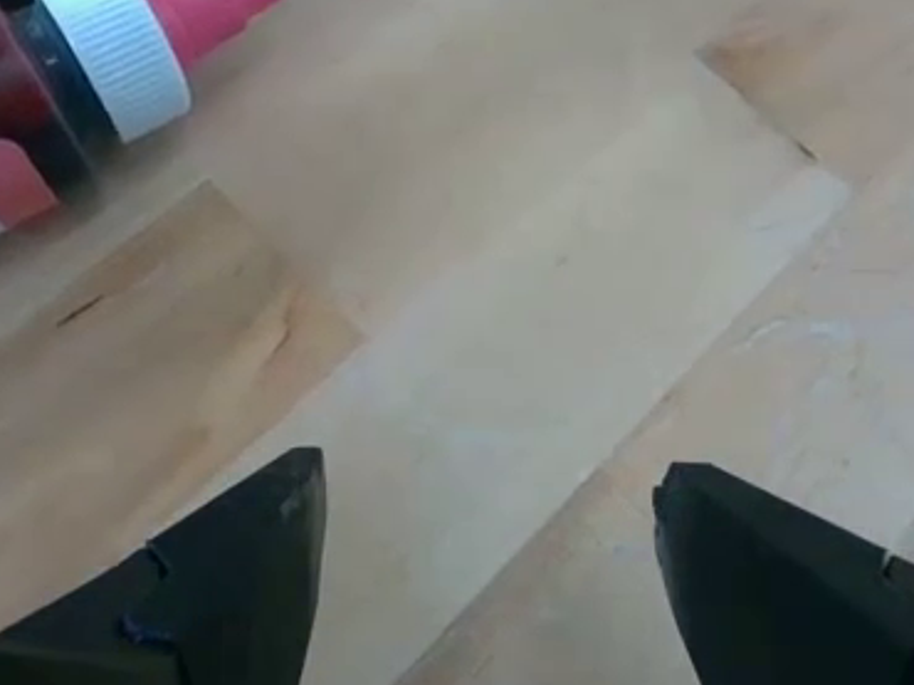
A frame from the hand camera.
Calculate the gripper-frame translation, excluding approach, that aligns the gripper with the red cap. Report lengths in millimetres. Reply in plain English.
Answer:
Adjust 50 millimetres to the left and 60 millimetres up.
Going 20 millimetres along the direction the fingers point: short of the red cap still?
Answer:
yes
